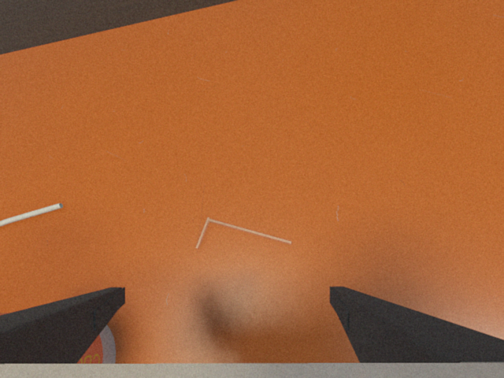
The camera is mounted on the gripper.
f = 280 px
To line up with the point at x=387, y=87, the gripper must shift right.
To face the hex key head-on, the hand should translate 0.1 cm right and 1.7 cm up.
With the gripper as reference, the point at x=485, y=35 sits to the right.
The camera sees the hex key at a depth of 22.5 cm.
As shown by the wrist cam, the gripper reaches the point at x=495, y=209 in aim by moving up.
